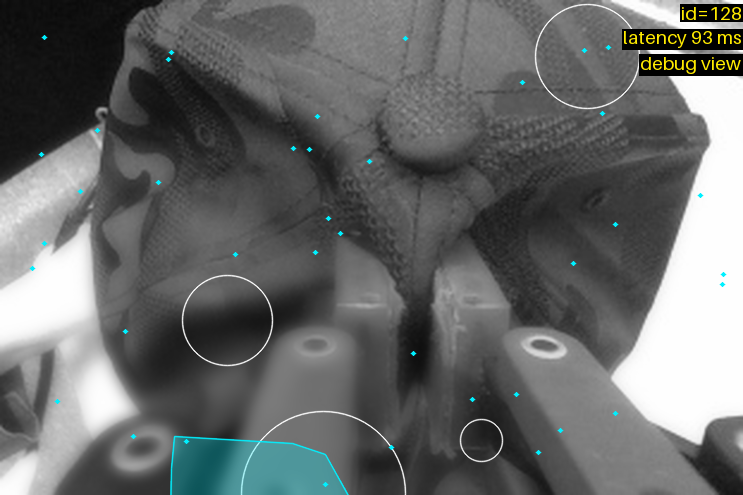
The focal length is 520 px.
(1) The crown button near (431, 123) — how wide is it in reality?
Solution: 0.019 metres
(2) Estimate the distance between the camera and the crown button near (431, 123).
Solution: 0.101 metres
